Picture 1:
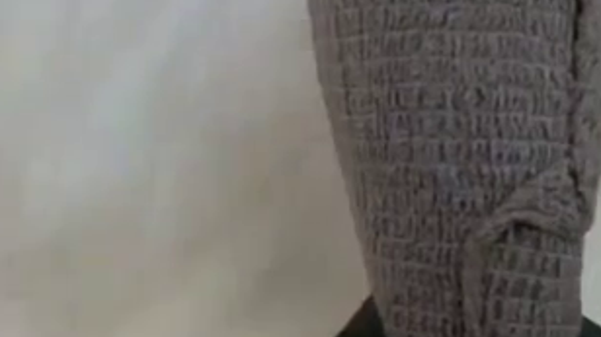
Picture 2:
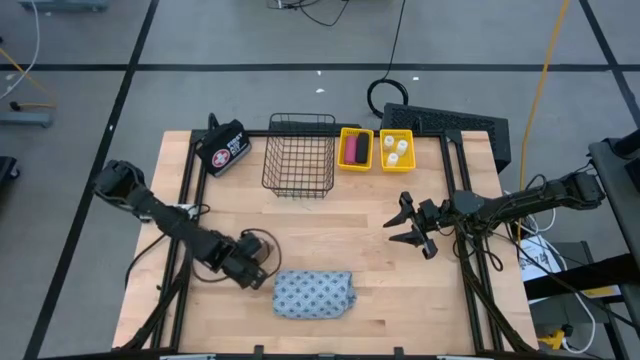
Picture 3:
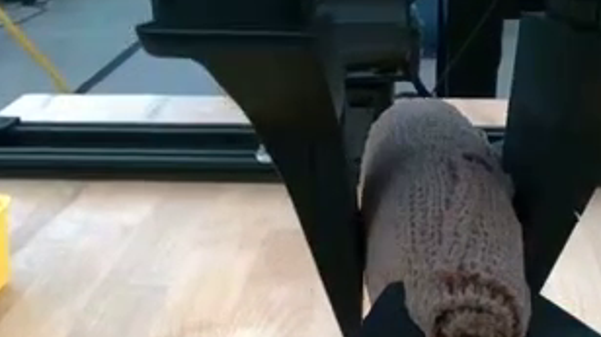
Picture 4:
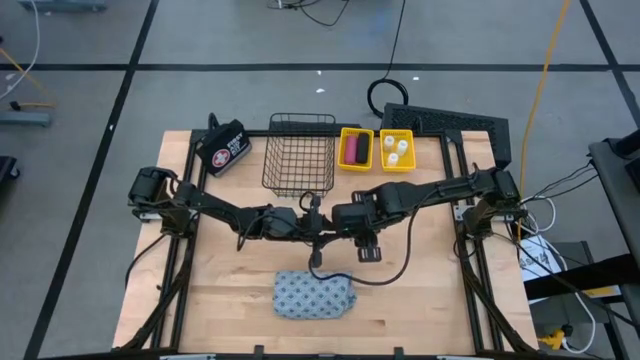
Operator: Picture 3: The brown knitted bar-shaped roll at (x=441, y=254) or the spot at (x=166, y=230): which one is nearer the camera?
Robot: brown knitted bar-shaped roll at (x=441, y=254)
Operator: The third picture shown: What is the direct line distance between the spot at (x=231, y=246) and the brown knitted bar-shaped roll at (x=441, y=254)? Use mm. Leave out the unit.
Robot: 385
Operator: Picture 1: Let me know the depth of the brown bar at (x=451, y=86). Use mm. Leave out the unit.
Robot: 74
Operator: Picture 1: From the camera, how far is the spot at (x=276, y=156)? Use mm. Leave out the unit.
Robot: 149
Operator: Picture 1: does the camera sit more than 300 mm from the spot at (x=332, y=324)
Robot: no
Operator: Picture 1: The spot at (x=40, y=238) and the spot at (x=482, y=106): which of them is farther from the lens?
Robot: spot at (x=40, y=238)
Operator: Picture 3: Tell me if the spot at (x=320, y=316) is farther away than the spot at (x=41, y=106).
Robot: no
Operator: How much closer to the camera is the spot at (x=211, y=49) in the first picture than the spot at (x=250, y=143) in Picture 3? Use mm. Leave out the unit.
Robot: 437
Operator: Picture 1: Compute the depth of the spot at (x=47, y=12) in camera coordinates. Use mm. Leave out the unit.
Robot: 144
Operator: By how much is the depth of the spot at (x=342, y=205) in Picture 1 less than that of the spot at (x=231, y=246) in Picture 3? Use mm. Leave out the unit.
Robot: 320
